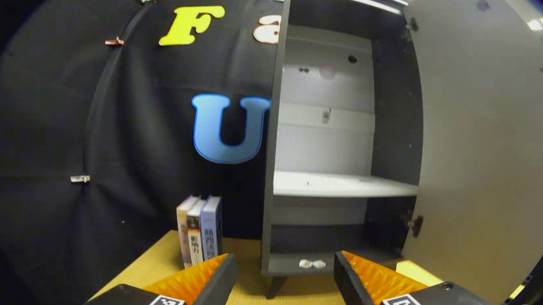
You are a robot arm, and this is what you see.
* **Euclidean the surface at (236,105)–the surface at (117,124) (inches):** 21.8
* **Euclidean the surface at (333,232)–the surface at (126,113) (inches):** 38.5
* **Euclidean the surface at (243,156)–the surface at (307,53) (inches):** 20.2
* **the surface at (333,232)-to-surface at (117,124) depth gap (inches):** 6.4
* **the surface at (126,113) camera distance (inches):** 29.5
